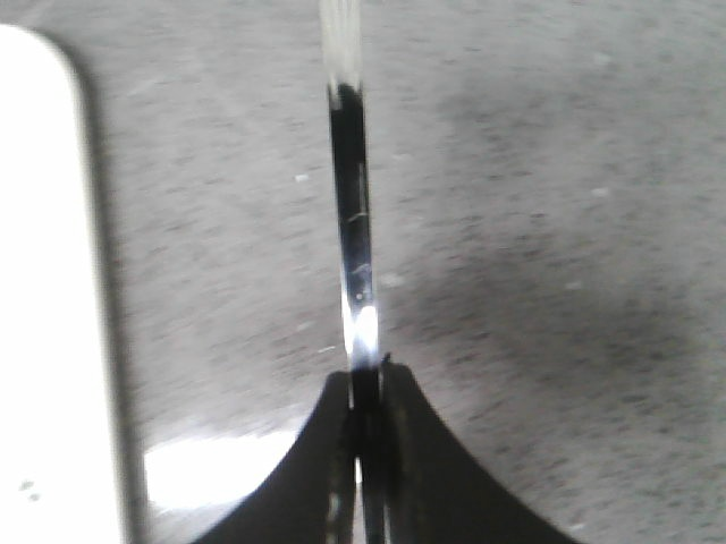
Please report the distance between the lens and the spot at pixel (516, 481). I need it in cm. 20.3
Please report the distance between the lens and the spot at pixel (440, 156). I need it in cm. 21.5
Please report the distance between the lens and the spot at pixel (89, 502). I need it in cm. 21.4
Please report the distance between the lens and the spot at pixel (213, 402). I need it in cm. 21.5
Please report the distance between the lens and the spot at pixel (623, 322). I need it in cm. 20.4
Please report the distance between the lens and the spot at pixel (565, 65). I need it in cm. 21.4
